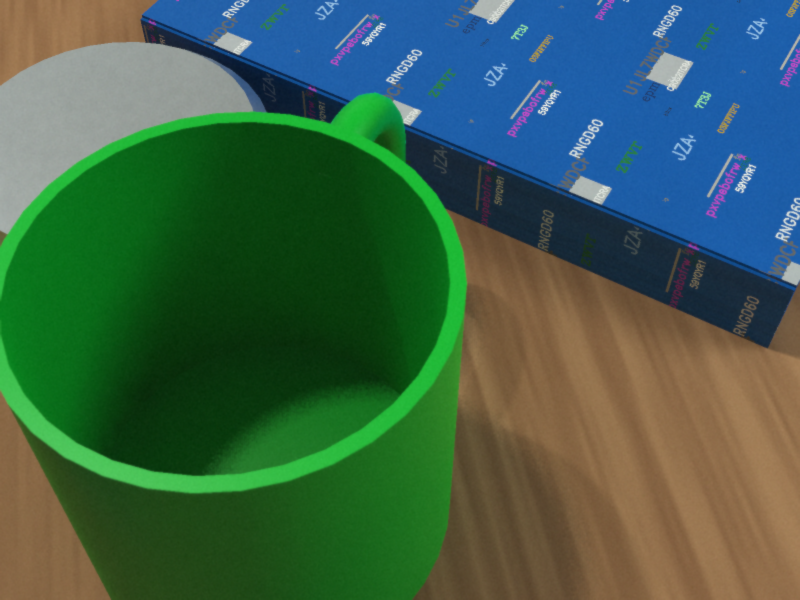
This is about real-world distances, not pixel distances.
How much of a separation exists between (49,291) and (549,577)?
0.418ft

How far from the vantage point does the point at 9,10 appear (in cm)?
37.8

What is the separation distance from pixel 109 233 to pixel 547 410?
117 millimetres

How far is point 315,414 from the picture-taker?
0.908 ft

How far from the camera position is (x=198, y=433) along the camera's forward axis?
273 millimetres

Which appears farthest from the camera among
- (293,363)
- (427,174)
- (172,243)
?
(427,174)

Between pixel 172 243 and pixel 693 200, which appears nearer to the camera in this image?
pixel 172 243

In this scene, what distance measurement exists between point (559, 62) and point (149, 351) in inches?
5.70

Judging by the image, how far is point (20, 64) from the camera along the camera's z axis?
0.36 meters

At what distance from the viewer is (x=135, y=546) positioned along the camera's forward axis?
0.20 metres

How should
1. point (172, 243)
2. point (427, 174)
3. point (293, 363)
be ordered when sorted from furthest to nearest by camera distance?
point (427, 174) → point (293, 363) → point (172, 243)

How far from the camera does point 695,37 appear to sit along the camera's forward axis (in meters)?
0.33

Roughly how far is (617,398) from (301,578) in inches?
4.35

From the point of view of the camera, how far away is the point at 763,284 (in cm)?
27.8

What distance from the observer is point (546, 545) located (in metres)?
0.26

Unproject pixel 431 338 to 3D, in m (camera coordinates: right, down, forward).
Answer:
(0.007, 0.008, 0.240)

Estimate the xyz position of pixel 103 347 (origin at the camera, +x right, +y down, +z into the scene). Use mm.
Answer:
(-67, 11, 251)

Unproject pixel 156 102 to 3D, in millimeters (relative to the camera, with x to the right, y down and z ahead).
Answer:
(-66, -53, 300)

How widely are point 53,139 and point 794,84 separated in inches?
8.10

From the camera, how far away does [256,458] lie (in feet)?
0.88

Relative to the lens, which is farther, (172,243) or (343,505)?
(172,243)

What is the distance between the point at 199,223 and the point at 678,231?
121mm

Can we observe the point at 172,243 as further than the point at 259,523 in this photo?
Yes
